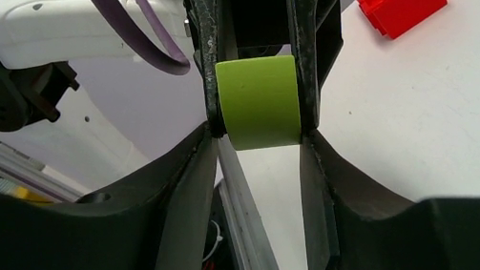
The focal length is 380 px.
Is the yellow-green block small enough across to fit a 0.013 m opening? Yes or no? no
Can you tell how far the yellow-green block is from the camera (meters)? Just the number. 0.118
